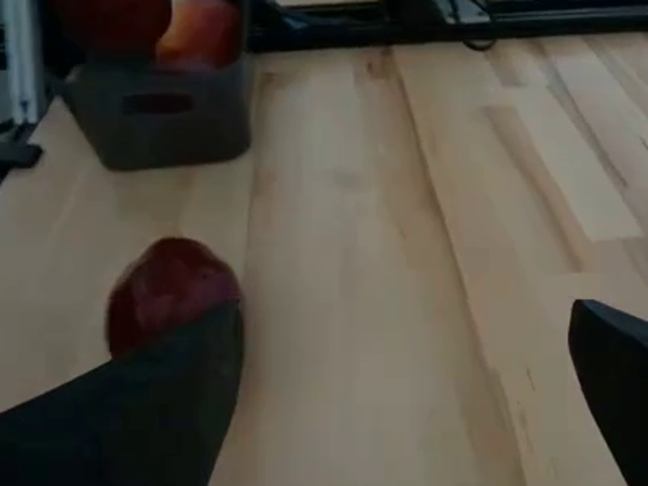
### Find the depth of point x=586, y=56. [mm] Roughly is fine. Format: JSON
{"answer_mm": 520}

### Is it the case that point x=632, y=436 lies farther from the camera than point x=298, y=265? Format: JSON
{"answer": false}

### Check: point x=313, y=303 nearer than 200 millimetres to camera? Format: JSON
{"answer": false}

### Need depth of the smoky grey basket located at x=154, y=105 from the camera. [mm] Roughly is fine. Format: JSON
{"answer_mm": 387}

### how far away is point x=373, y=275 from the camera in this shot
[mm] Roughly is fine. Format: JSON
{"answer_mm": 338}

